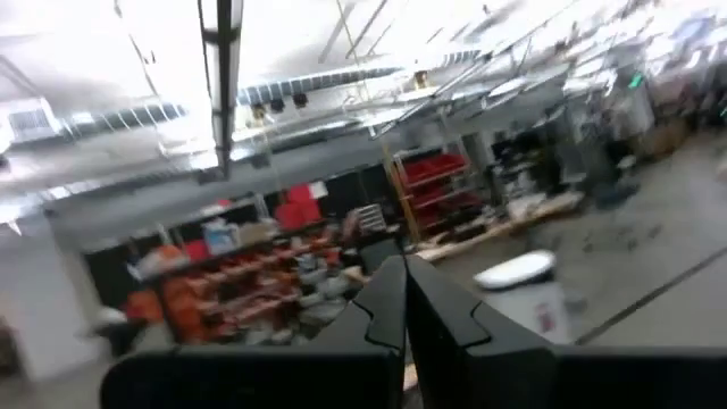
the spot at pixel [115, 220] vs the spot at pixel [587, 307] closest: the spot at pixel [587, 307]
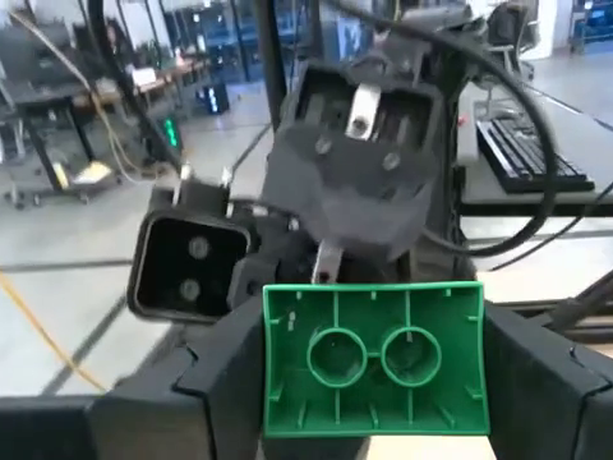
the spot at pixel [224, 239] vs the spot at pixel [388, 293] closest: the spot at pixel [388, 293]
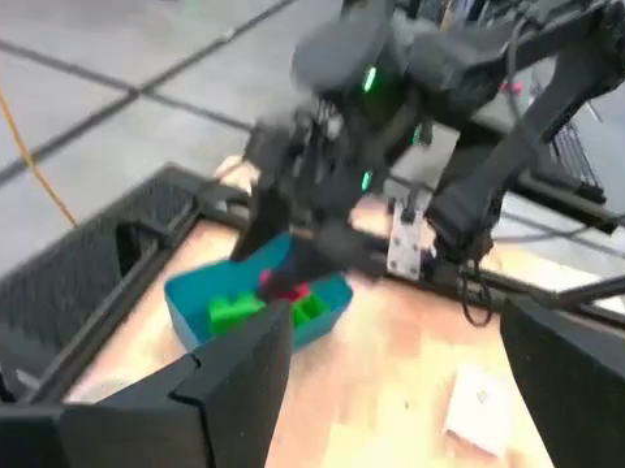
the spot at pixel [100, 87] vs the spot at pixel [33, 267] closest: the spot at pixel [33, 267]
